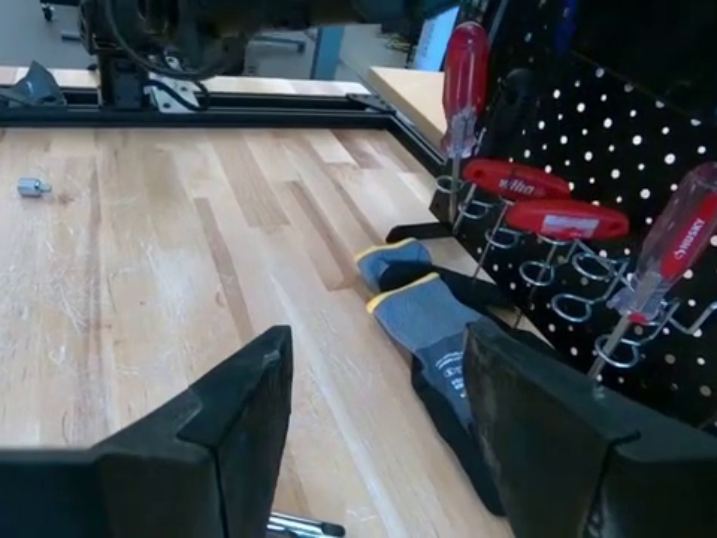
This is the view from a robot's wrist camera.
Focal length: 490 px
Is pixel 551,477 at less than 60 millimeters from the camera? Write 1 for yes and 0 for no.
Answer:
0
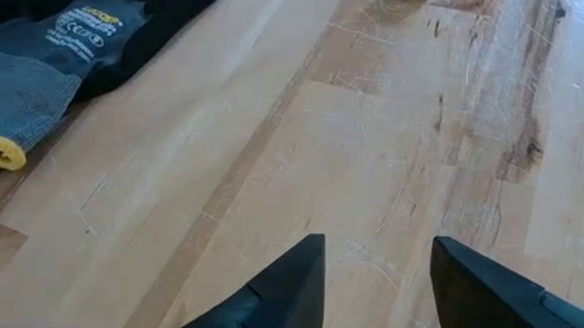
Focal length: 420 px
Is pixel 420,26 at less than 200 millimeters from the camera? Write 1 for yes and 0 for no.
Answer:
0
